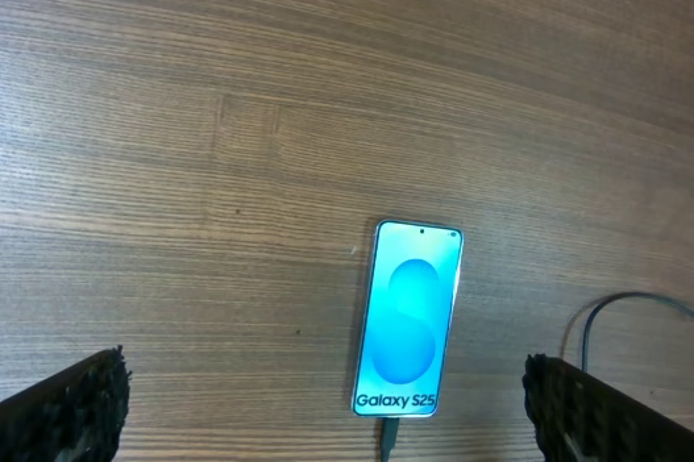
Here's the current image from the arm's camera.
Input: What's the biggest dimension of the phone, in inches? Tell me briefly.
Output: Probably 5.7 in.
